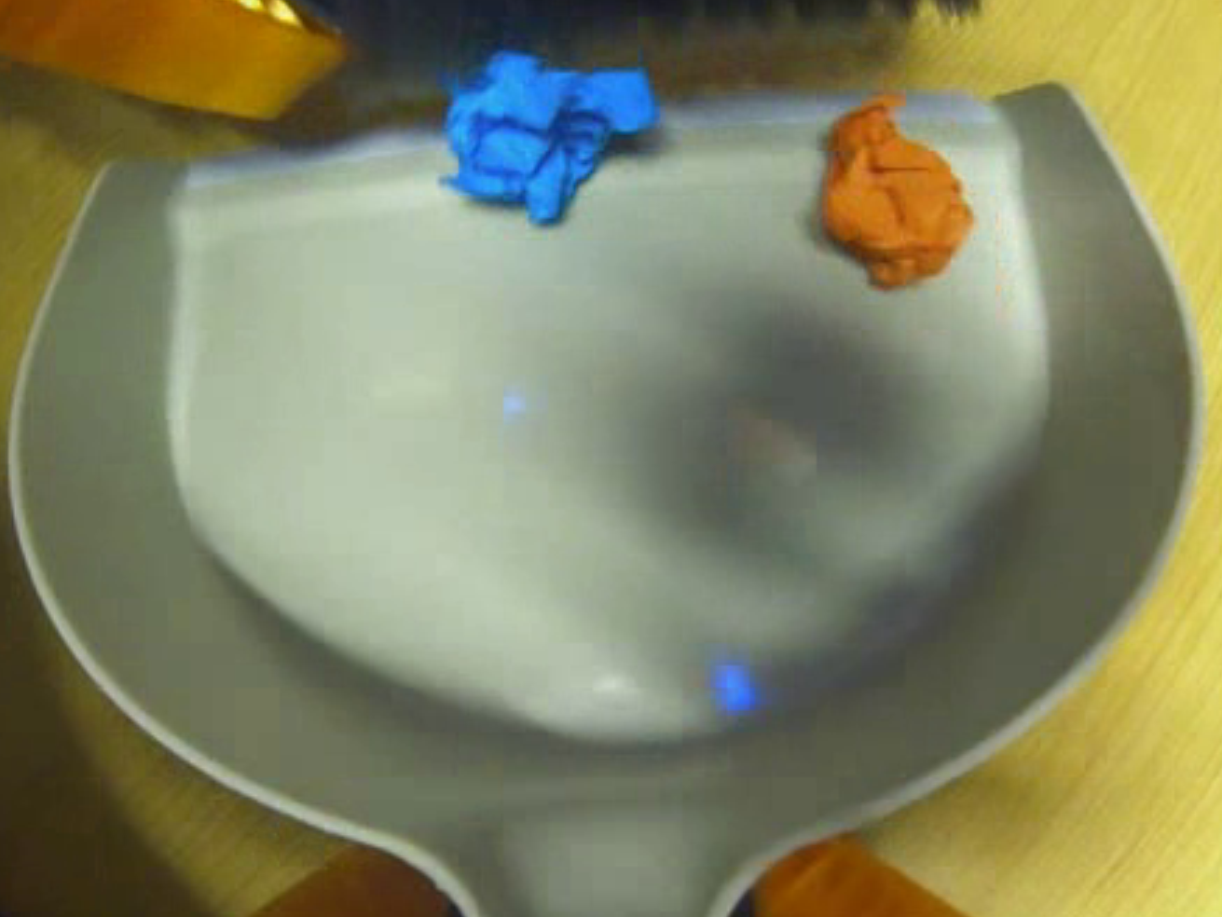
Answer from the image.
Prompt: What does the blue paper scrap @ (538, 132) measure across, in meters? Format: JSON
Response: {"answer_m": 0.037}

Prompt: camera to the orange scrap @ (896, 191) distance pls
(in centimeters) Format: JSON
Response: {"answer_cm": 16.8}

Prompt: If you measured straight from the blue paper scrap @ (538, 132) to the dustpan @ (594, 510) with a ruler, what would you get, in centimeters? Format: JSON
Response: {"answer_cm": 8.6}

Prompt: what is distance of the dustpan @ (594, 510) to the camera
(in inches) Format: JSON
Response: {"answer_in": 6.8}

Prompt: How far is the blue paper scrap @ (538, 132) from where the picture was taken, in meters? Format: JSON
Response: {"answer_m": 0.172}

